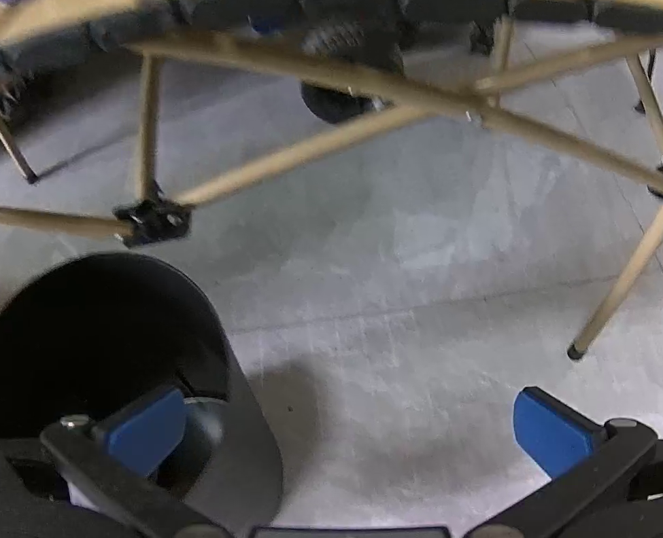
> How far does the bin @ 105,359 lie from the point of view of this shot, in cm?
Approx. 44.3cm.
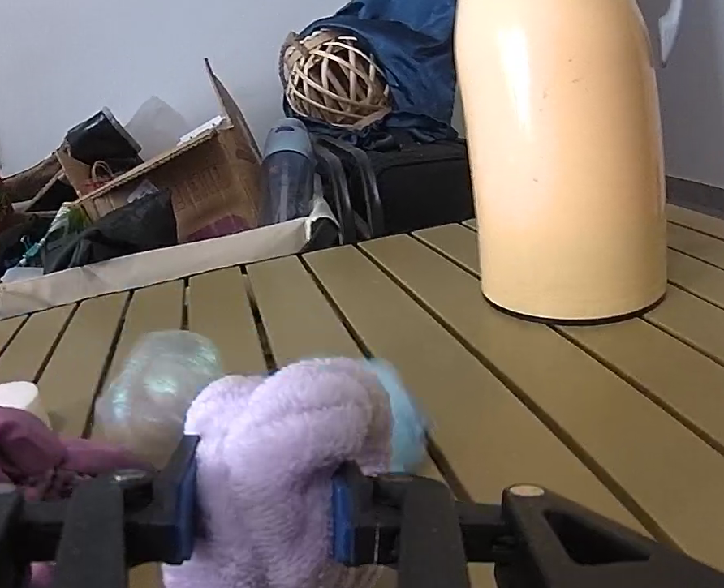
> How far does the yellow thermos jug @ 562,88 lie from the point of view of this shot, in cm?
Approx. 32.9cm.
